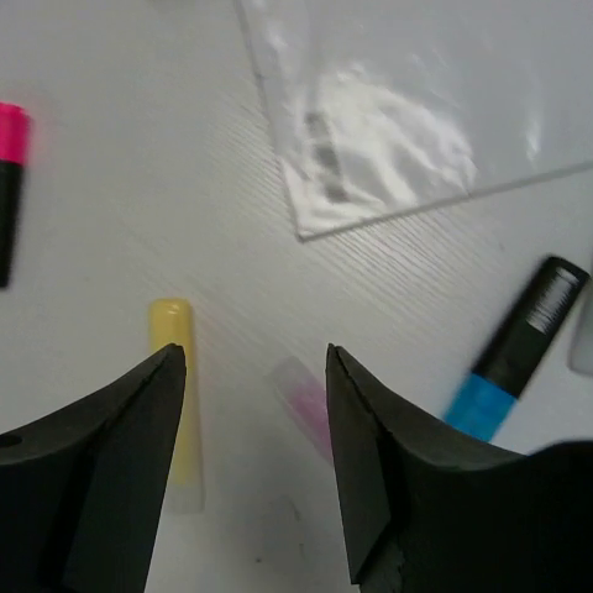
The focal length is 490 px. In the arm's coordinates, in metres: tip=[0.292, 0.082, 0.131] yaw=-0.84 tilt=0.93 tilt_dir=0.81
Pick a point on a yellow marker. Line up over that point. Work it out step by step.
Yellow marker: pixel (173, 324)
Spot straight below the gripper: (286, 342)
Error right in the image ≈ -0.060 m
Error up in the image ≈ 0.009 m
Image right, in the arm's axes = (cos(yaw), sin(yaw)) = (cos(-0.84), sin(-0.84)) = (0.667, -0.745)
Image up, in the arm's axes = (-sin(yaw), cos(yaw)) = (0.745, 0.667)
Move = error right · image right + error up · image up = -0.060 · (0.667, -0.745) + 0.009 · (0.745, 0.667) = (-0.033, 0.051) m
New position = tip + move = (0.292, 0.082) + (-0.033, 0.051) = (0.259, 0.133) m
Length of the move = √((-0.033)² + 0.051²) = 0.061 m
Already lined up (within 0.02 m)? 0.061 ≥ 0.02, so no
